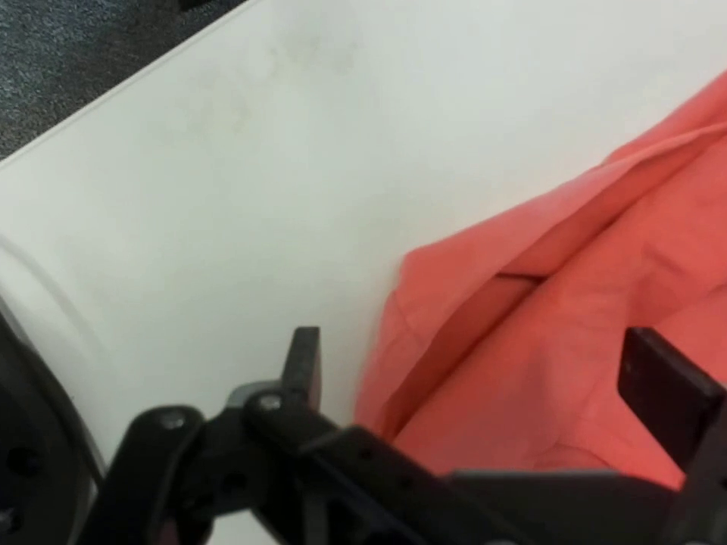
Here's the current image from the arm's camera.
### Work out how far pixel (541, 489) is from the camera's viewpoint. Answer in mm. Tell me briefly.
Pixel (541, 489) is at a depth of 92 millimeters.

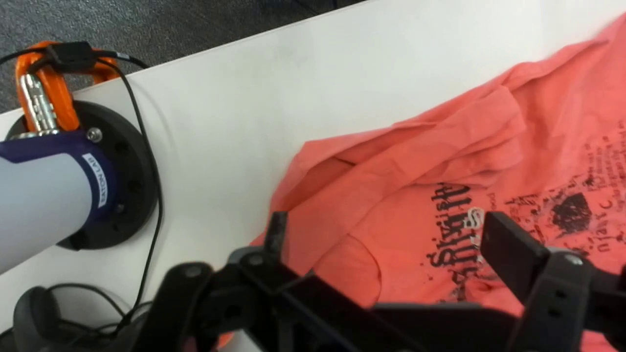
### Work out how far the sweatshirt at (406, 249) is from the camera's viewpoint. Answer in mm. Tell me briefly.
The sweatshirt at (406, 249) is at a depth of 386 millimeters.

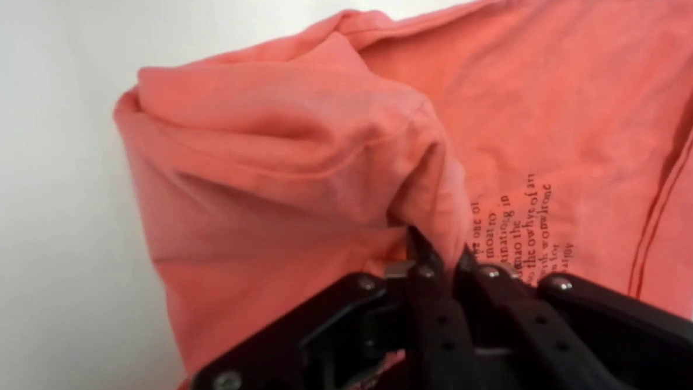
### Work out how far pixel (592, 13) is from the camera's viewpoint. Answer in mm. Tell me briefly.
Pixel (592, 13) is at a depth of 237 millimeters.

